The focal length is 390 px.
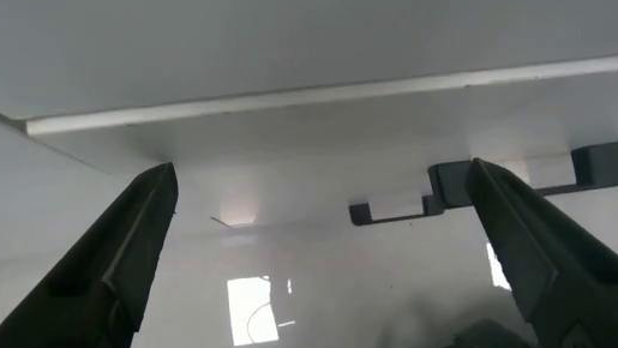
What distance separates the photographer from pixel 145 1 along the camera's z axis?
70 millimetres

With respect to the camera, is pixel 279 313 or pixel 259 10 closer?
pixel 259 10

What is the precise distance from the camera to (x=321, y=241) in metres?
0.61

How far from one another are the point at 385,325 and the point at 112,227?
572 millimetres

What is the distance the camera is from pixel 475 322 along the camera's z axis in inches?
23.28

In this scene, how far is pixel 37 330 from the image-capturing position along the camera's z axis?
0.220 ft

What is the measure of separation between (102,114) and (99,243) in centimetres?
3.6

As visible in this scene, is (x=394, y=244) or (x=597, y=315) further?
(x=394, y=244)

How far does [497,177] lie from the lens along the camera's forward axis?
115 millimetres

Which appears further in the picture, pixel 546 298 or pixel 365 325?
pixel 365 325

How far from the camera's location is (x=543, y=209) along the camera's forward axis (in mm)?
101

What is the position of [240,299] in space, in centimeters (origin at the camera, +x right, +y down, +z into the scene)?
(-10.5, 19.4, 59.2)

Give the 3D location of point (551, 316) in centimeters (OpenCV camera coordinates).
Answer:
(5.4, 3.2, 8.7)

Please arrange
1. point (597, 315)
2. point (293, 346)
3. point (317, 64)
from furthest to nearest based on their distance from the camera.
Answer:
point (293, 346)
point (317, 64)
point (597, 315)

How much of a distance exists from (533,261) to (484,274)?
57.4 cm

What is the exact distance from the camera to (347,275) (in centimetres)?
60.7

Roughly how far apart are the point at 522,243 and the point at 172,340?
59.7 centimetres

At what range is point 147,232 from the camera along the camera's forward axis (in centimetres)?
10.1

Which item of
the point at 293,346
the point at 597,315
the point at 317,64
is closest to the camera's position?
the point at 597,315

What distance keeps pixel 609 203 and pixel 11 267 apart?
933mm

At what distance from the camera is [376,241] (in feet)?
2.02

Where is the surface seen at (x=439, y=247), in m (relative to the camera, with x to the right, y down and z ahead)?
(0.206, 0.117, 0.615)

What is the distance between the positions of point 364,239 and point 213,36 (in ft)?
1.85
